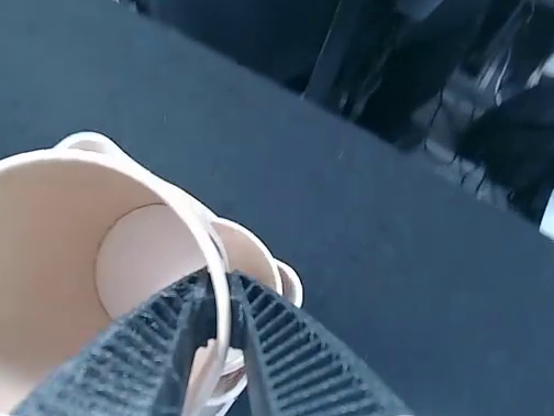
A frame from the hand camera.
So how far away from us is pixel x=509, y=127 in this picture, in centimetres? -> 134 cm
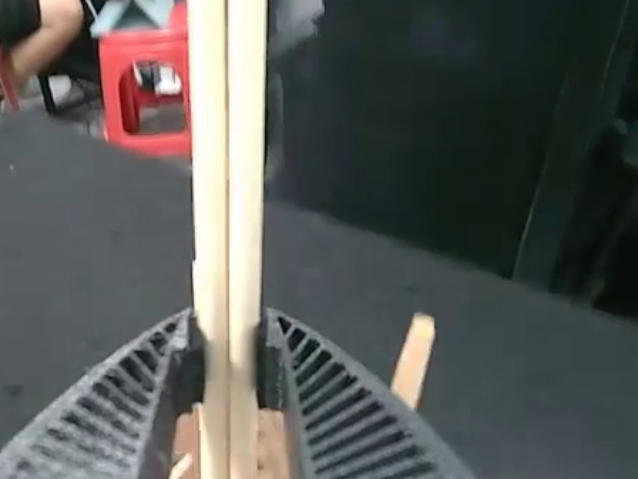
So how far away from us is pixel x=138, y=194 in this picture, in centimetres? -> 47 cm
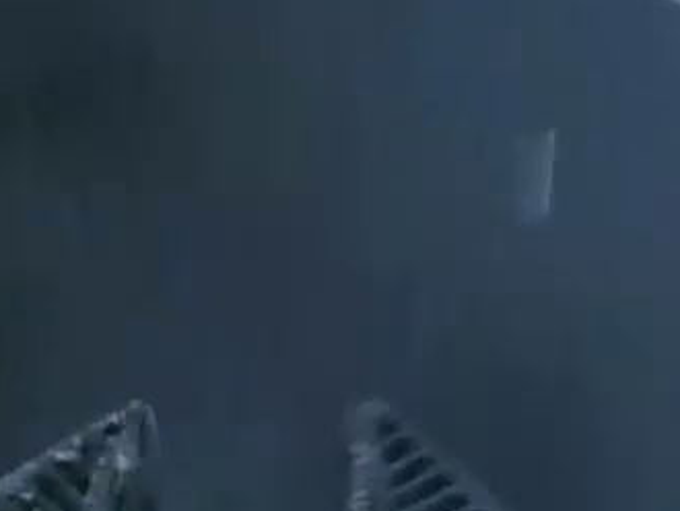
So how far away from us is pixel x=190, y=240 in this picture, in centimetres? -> 33 cm
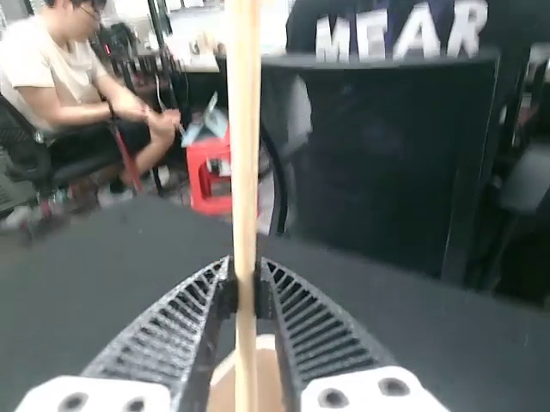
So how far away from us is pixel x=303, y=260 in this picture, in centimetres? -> 47 cm
